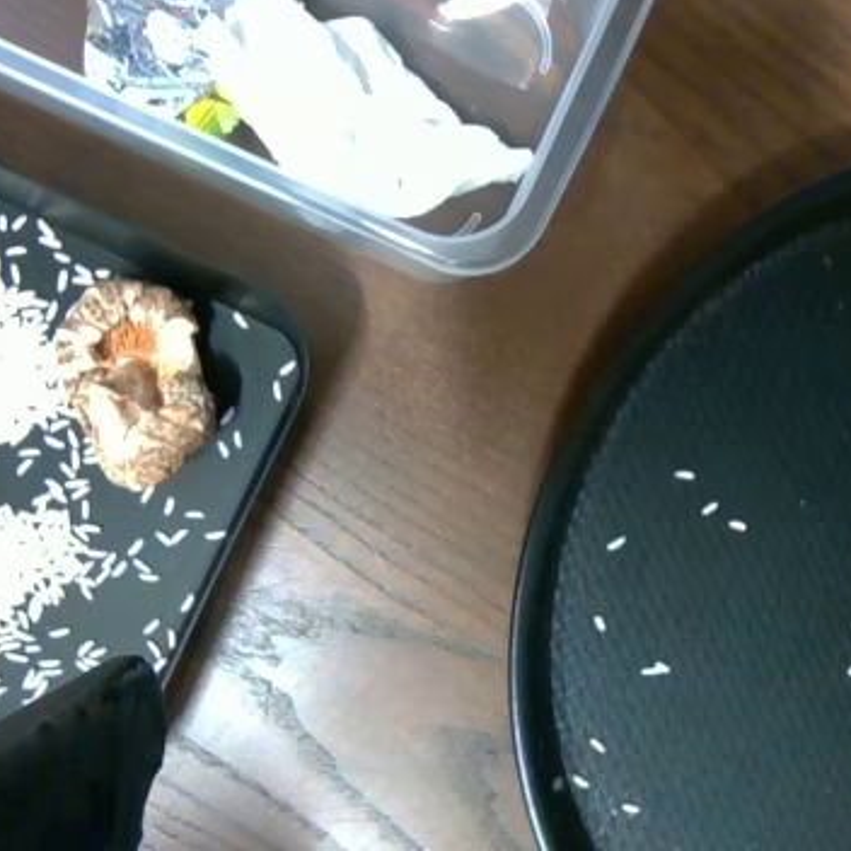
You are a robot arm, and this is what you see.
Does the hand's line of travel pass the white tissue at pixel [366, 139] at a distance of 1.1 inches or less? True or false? false
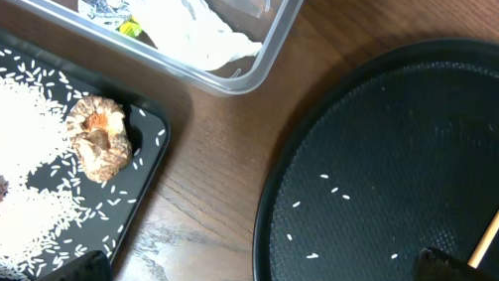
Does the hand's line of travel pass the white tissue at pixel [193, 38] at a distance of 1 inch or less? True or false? false
